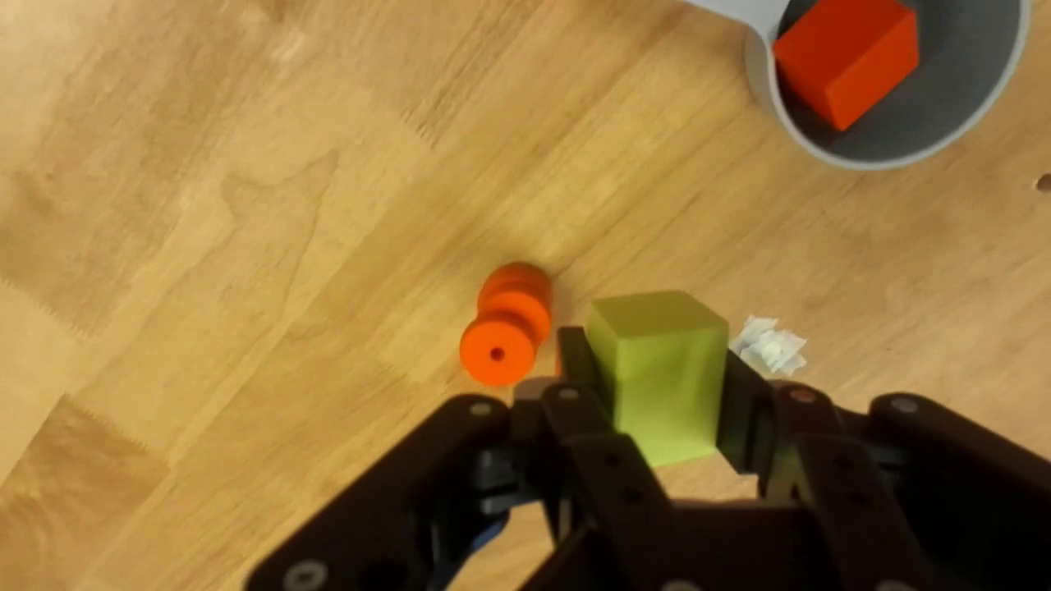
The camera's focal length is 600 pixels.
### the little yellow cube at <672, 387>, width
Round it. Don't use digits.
One inch.

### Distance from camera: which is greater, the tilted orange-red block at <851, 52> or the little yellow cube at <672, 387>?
The tilted orange-red block.

